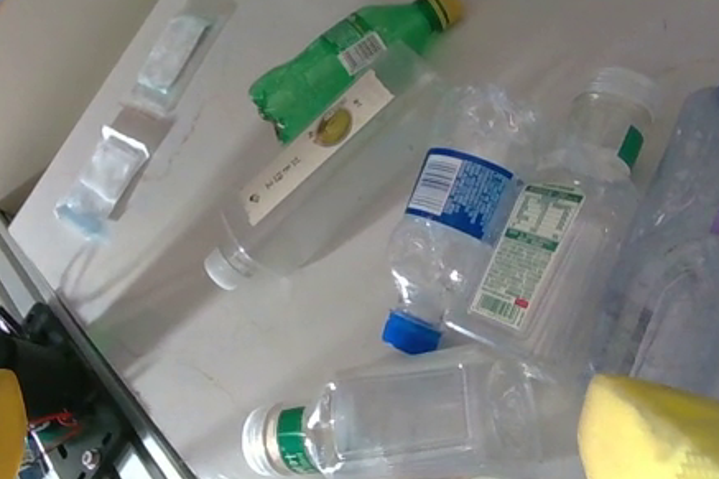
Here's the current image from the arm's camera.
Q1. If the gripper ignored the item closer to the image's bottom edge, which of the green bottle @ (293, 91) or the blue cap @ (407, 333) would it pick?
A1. The green bottle.

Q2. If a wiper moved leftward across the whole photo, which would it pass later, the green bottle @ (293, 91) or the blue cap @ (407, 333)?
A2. The green bottle.

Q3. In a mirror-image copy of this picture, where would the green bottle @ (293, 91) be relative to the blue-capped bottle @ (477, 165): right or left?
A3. Right.

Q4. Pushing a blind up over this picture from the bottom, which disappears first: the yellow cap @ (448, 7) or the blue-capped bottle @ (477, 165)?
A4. The blue-capped bottle.

